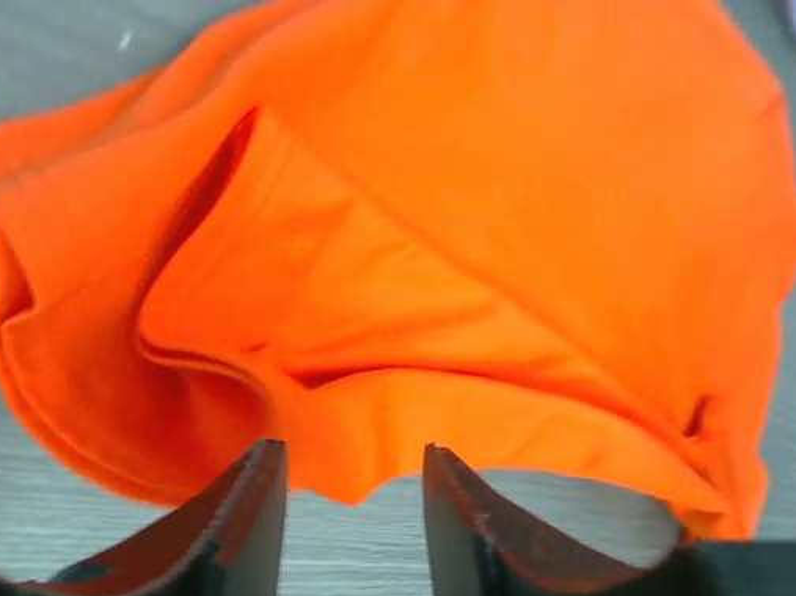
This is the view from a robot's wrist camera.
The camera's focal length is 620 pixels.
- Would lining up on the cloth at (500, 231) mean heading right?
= yes
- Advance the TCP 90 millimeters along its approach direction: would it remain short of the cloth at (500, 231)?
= yes
